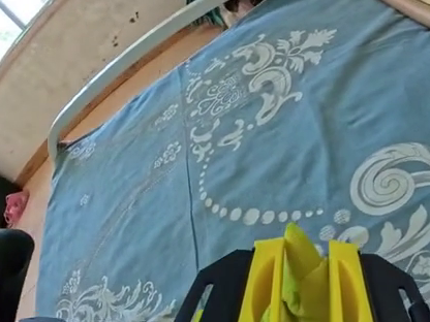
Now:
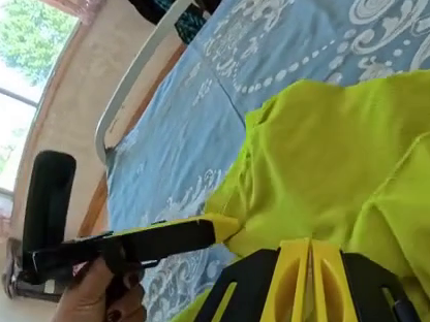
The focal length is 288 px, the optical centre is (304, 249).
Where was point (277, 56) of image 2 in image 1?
[256, 179]
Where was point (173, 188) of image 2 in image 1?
[110, 267]
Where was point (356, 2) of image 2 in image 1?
[366, 165]
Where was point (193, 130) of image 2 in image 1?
[145, 207]
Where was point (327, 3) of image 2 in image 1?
[333, 138]
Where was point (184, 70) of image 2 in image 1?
[160, 101]
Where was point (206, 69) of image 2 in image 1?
[180, 123]
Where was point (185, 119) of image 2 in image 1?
[141, 180]
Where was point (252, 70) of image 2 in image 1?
[225, 178]
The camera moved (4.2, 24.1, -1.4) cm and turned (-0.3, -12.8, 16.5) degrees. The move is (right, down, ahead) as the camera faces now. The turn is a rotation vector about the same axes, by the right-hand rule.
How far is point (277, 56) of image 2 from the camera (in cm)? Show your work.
Match in image 1: (256, 179)
Lens distortion: too large to triangulate
Depth by eye ≈ 43.2 cm
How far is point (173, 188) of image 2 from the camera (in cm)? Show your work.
Match in image 1: (110, 267)
Lens distortion: too large to triangulate
Depth by eye ≈ 54.5 cm
